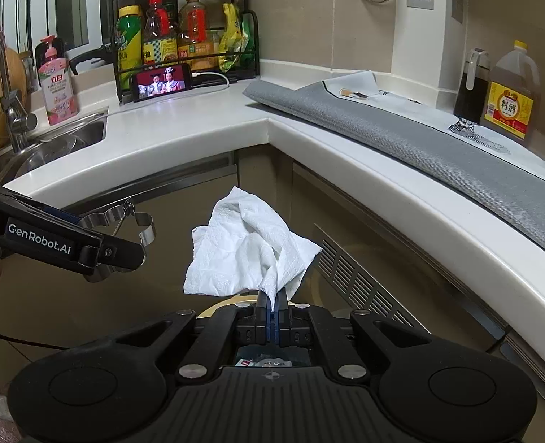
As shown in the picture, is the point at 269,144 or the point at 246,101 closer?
the point at 269,144

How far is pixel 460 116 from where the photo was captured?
536 mm

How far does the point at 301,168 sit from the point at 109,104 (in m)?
0.645

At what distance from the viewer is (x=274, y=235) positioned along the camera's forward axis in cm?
17.4

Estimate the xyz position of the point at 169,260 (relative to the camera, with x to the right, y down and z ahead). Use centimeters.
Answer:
(-17.5, 6.5, 43.5)

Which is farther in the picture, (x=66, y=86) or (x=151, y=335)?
(x=66, y=86)

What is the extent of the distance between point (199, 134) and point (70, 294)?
332mm

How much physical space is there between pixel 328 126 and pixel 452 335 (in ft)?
0.966

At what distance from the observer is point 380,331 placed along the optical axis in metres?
0.080

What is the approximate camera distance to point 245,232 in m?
0.201

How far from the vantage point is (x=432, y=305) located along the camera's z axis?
242mm

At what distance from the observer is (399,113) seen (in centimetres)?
42.3

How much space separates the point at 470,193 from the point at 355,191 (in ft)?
0.403

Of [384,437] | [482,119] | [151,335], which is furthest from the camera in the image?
[482,119]

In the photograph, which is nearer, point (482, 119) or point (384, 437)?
point (384, 437)

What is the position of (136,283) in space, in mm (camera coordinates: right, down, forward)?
(-236, 106, 418)

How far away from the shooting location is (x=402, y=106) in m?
0.470

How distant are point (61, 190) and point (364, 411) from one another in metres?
0.371

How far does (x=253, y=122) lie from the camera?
0.376m

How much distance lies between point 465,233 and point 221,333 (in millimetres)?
199

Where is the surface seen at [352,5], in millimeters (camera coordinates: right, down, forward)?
(179, -492, 448)

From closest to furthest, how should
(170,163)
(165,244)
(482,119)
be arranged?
1. (170,163)
2. (165,244)
3. (482,119)

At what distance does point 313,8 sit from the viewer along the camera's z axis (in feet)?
1.575
